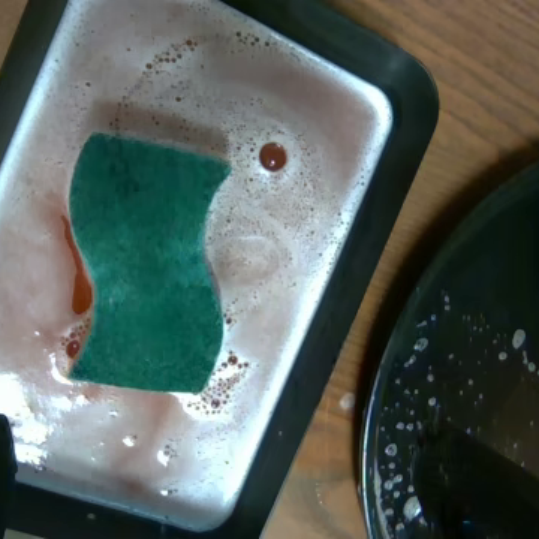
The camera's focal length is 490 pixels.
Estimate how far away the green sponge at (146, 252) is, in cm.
22.9
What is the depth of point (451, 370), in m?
0.291
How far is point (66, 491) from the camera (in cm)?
25.3
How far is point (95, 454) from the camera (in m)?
0.254
